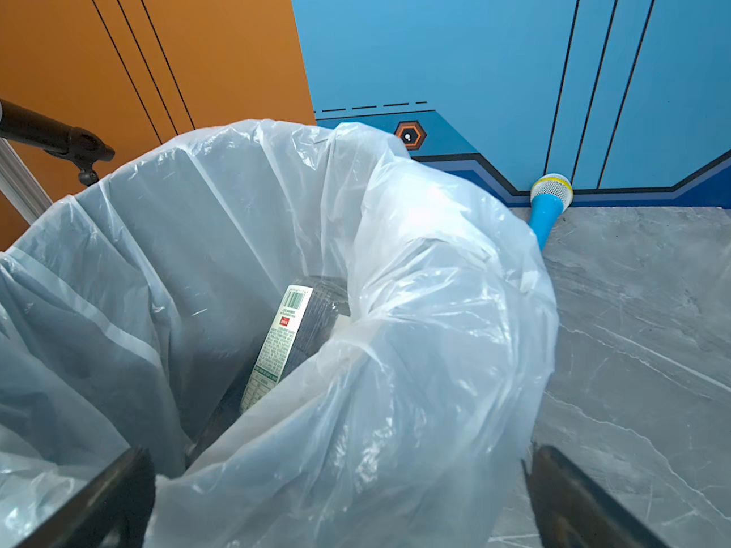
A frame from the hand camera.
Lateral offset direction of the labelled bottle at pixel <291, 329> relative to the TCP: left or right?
The labelled bottle at pixel <291, 329>? left.
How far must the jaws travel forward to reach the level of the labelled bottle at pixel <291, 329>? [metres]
Around 0.172 m forward.
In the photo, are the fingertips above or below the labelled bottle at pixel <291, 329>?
In the photo, the fingertips are below the labelled bottle at pixel <291, 329>.
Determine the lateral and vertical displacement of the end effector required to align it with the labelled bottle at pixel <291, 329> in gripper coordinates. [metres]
You'd move 0.034 m left and 0.096 m down.
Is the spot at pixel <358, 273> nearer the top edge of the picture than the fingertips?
Yes.
